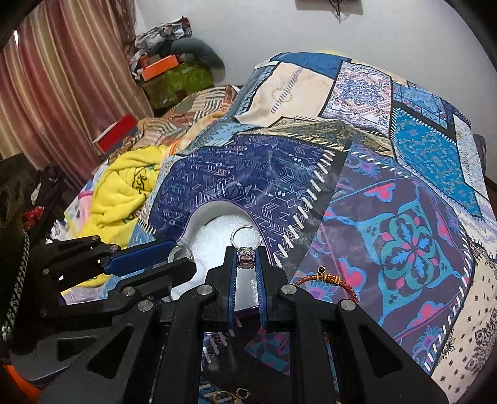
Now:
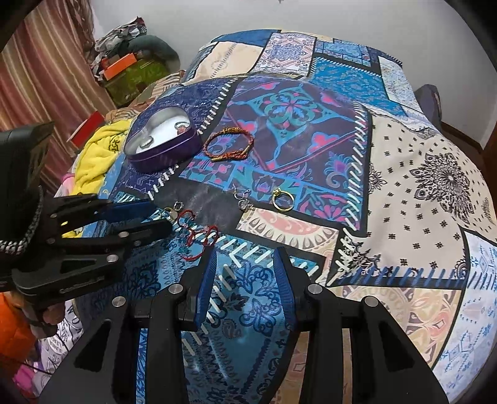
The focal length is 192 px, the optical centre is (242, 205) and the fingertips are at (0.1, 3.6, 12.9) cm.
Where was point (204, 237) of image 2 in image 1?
out of view
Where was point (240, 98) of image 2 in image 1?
[345, 208]
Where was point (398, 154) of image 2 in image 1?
[476, 318]
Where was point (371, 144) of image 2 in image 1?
[462, 306]
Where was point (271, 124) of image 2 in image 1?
[383, 279]
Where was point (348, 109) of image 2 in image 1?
[458, 253]
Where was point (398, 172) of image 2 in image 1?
[467, 336]
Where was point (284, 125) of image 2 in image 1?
[397, 284]
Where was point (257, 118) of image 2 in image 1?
[368, 264]
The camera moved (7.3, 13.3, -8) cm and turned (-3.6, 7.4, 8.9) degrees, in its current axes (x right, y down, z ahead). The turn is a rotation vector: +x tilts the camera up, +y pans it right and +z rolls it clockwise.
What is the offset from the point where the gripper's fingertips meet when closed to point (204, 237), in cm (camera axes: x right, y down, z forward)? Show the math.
Match in image 1: out of view, so can't triangulate
Depth ~ 16.3 cm
Right of the camera = (x - centre x) * depth / focal length = (204 - 242) * 16.3 / 192 = -3.2 cm
Down from the camera = (y - centre y) * depth / focal length = (237 - 205) * 16.3 / 192 = 2.7 cm
Offset = (right, down, depth) - fingertips = (-3.2, 2.7, 16.3) - (0.1, 3.6, 12.9) = (-3.3, -0.9, 3.4) cm
Between the fingers? no
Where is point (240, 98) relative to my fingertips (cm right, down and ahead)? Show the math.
Match in image 1: (345, 208)
Lens distortion: too large to triangulate
Depth ~ 24.5 cm
Right of the camera ~ -0.3 cm
Down from the camera ~ -15.4 cm
Offset = (right, down, depth) - fingertips = (-0.3, -15.4, 24.5) - (0.1, 3.6, 12.9) = (-0.4, -19.0, 11.6) cm
Between the fingers? no
